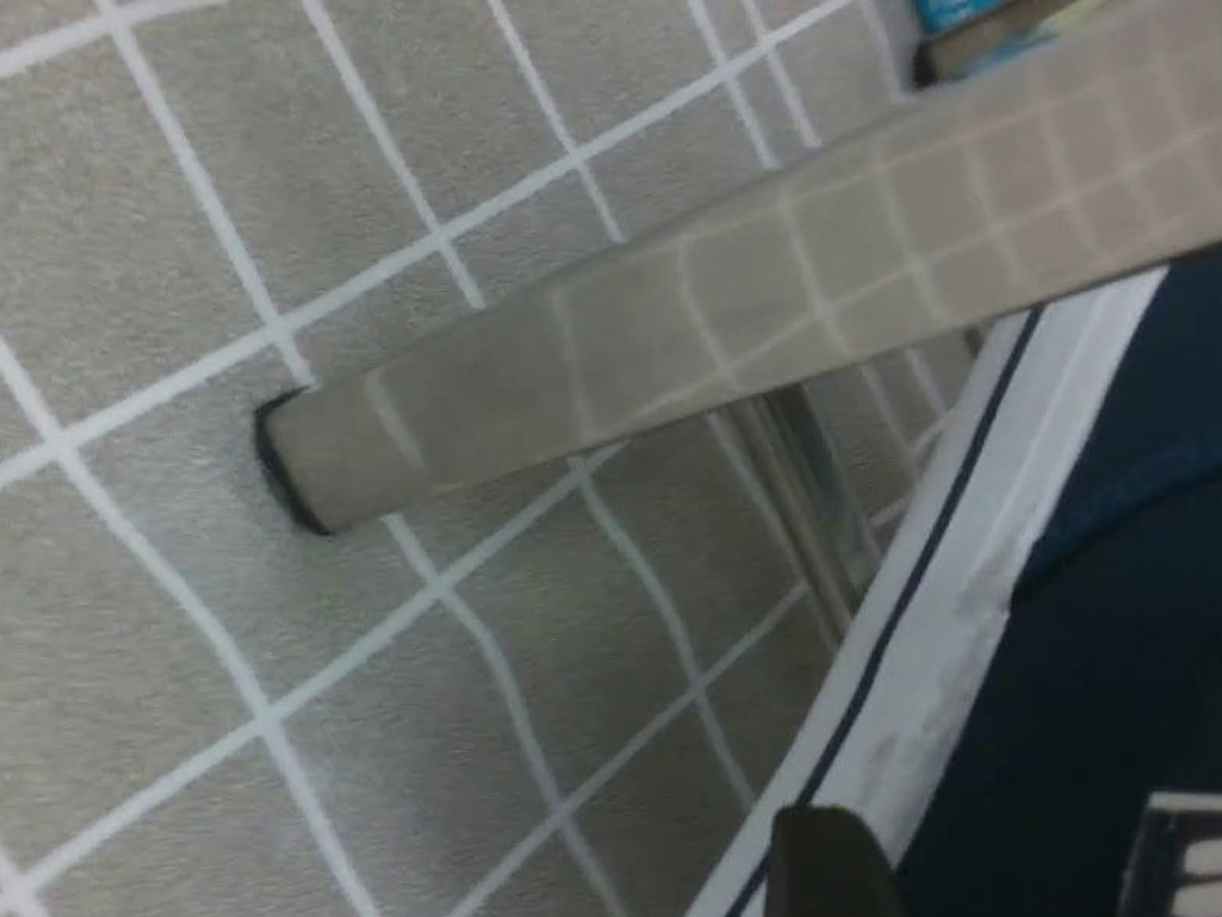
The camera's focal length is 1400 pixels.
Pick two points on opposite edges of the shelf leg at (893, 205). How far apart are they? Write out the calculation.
Physical size: about 1.9 cm
Opposite edges: (868, 128), (935, 335)
Apparent size = sqrt((935 - 868)^2 + (335 - 128)^2) = 218 px
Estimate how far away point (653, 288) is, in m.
0.144
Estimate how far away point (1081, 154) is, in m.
0.113
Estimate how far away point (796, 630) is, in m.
0.285
